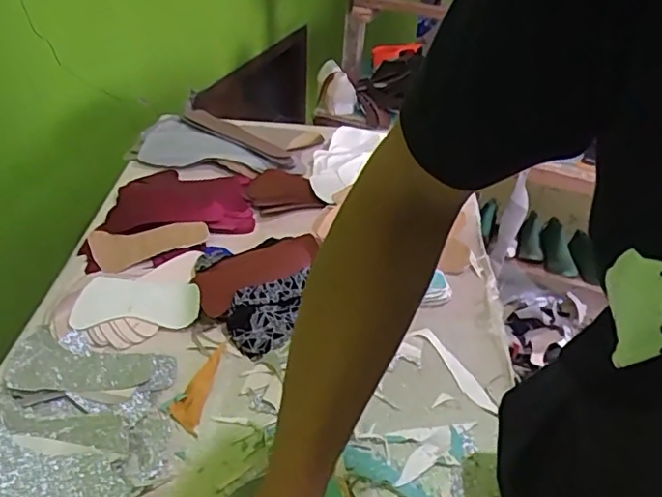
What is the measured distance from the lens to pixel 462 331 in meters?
0.77

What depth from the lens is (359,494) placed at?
0.57 metres

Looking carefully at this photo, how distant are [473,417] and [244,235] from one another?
16.86 inches

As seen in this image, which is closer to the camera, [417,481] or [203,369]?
[417,481]

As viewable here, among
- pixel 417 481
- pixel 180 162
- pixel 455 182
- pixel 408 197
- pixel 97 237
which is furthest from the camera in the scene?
pixel 180 162

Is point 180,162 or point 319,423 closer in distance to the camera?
point 319,423

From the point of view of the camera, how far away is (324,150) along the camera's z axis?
41.08 inches

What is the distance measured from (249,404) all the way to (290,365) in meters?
0.27

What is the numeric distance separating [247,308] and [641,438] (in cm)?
48.1

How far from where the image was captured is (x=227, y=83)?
1625 mm

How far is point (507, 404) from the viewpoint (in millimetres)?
557

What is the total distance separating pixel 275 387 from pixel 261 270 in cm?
17.1

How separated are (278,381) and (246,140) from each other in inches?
19.21

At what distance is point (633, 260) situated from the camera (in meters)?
0.27

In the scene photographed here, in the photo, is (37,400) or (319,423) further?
(37,400)

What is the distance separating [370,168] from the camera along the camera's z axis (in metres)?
0.41

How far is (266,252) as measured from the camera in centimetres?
79.4

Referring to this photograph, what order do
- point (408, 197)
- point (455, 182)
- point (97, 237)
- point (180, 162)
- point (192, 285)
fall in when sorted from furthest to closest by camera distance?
1. point (180, 162)
2. point (97, 237)
3. point (192, 285)
4. point (408, 197)
5. point (455, 182)

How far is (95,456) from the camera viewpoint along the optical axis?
1.802 feet

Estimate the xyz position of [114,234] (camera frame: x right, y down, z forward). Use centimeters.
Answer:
(-31.3, -2.0, 81.7)

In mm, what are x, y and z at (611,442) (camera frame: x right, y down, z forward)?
(170, 118, 360)

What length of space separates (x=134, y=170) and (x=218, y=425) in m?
0.54

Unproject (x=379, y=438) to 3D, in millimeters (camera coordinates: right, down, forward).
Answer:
(51, 203, 621)
